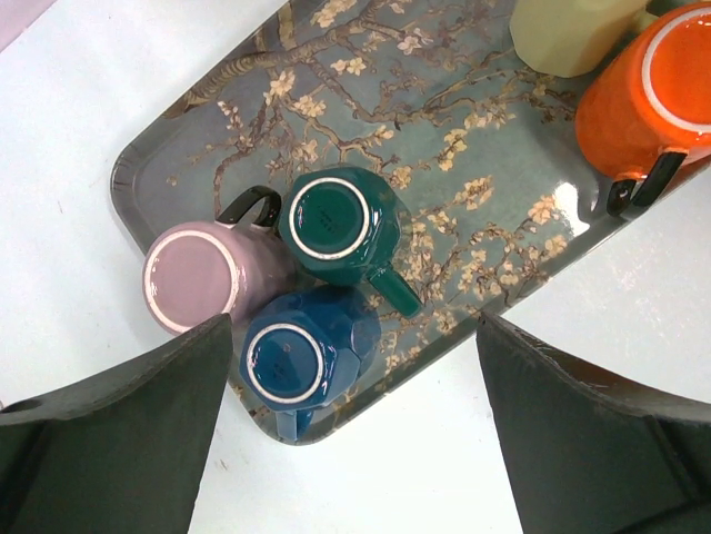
What's the distance from my viewpoint to the surface at (x=661, y=23)?
It's about 24.5 centimeters away.
What distance separates the surface at (x=330, y=165) from the surface at (x=462, y=20)?
I'd say 15.7 centimeters.
Find the distance between the surface at (x=462, y=20) and the camera.
Its depth is about 34.6 centimeters.
Give me the range from the camera to the surface at (x=299, y=194).
Depth: 25.0 centimeters.
How far back from the lens is the surface at (x=497, y=344)?
The camera is 12.8 centimeters from the surface at (x=497, y=344).
